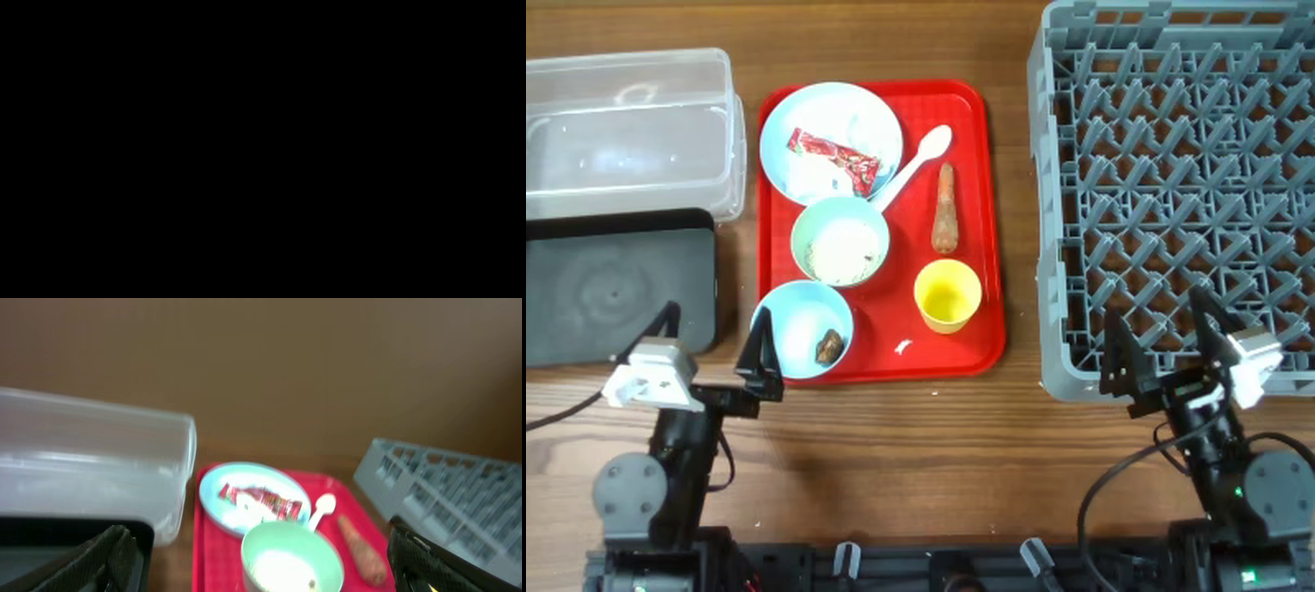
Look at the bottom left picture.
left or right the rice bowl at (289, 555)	Right
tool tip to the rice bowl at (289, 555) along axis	7 in
